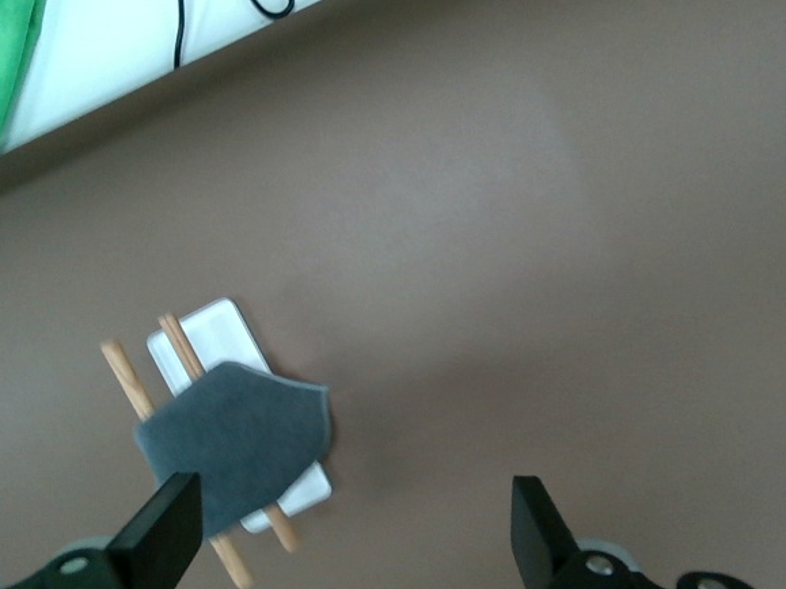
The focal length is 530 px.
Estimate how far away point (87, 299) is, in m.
0.571
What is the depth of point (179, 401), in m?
0.444
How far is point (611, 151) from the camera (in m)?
0.542
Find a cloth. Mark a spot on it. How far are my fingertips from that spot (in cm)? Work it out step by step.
Where the fingertips would meet: at (359, 482), depth ≈ 16.4 cm
Cloth: at (247, 428), depth ≈ 47.4 cm
Ahead = object depth − fingertip depth = 47.4 − 16.4 = 31.0 cm
Right of the fingertips ≈ -12.0 cm
Down from the fingertips ≈ 6.8 cm
Total distance = √(ahead² + right² + down²) = √(31.0² + (-12.0)² + 6.8²) = 33.9 cm
